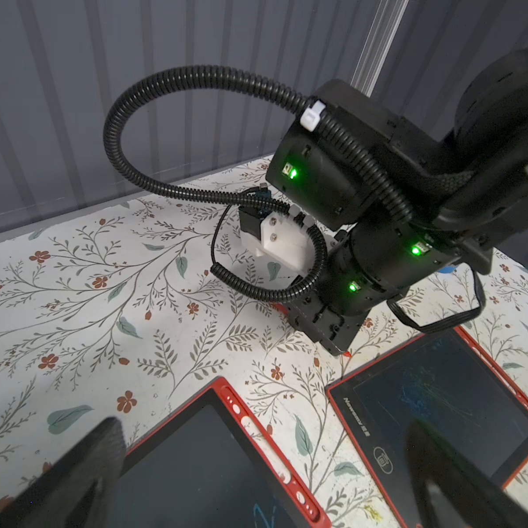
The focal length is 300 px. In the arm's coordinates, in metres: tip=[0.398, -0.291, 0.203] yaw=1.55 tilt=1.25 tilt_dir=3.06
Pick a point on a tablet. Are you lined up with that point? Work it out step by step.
Tablet: at (436, 380)
Spot straight below the gripper: (220, 511)
Offset right in the picture: about 0.231 m
Offset up in the picture: about 0.114 m
Picture right, in the arm's axes = (cos(yaw), sin(yaw)) = (cos(1.55), sin(1.55)) = (0.021, 1.000)
Picture up, in the arm's axes = (-sin(yaw), cos(yaw)) = (-1.000, 0.021)
Move = offset right * picture right + offset up * picture up = 0.231 * (0.021, 1.000) + 0.114 * (-1.000, 0.021) = (-0.109, 0.233) m
Target = tip + move = (0.398, -0.291) + (-0.109, 0.233) = (0.289, -0.058) m
Length of the move = sqrt((-0.109)^2 + 0.233^2) = 0.257 m
Lined up (within 0.02 m)? 0.257 >= 0.02, so no
